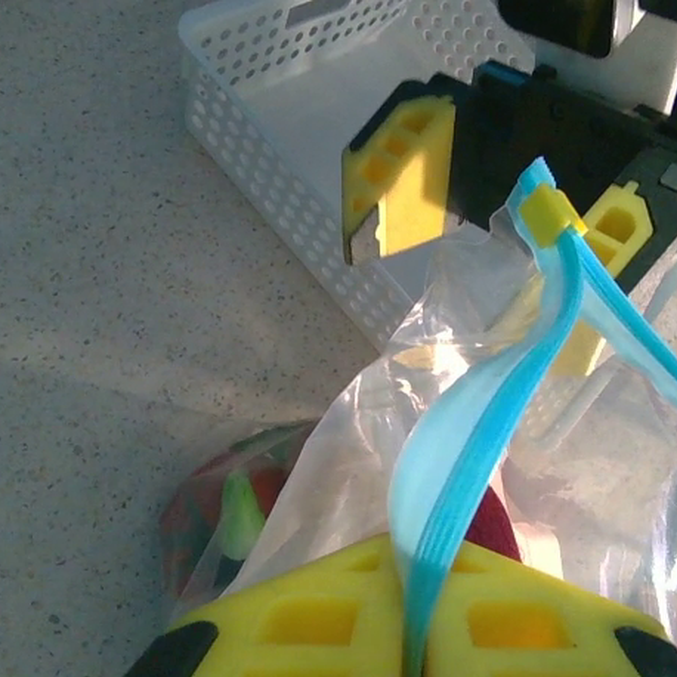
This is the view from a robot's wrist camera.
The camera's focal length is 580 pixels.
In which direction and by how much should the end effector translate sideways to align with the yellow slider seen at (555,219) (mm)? right by 27 mm
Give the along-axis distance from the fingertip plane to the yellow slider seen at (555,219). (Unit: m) about 0.046 m
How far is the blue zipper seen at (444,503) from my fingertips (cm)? about 3.2 cm
